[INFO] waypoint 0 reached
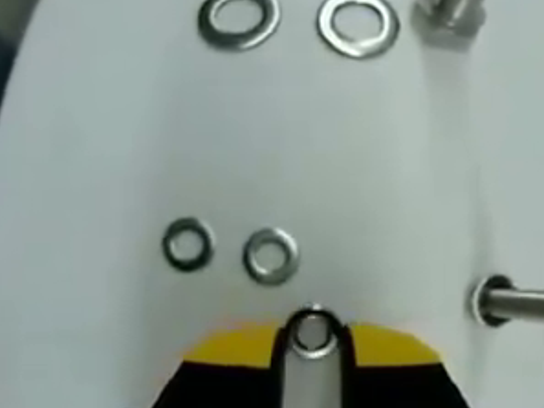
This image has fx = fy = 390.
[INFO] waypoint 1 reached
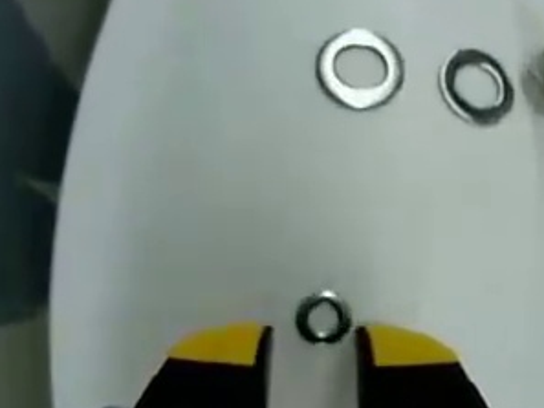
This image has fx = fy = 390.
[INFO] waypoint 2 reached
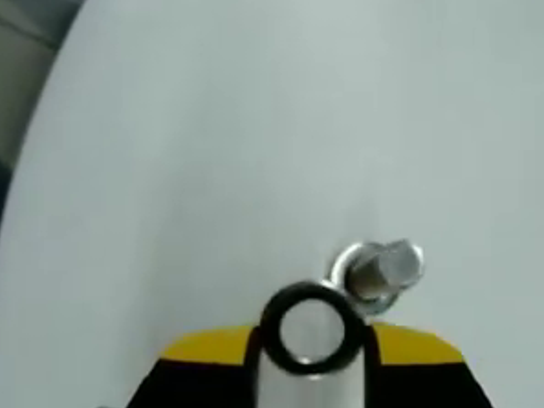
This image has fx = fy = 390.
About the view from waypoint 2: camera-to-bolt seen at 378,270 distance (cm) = 13.1
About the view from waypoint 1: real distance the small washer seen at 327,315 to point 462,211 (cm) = 6.2
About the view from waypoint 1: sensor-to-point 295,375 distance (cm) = 12.6
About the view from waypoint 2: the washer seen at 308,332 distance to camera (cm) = 18.4
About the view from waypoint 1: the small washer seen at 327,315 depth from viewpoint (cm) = 12.9
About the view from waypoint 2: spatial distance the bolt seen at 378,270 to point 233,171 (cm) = 10.5
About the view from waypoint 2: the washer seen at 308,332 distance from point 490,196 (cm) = 13.1
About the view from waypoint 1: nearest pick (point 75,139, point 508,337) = point 508,337
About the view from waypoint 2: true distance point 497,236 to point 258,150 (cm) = 14.7
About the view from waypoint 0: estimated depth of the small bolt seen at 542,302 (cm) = 8.4
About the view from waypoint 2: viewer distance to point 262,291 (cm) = 19.0
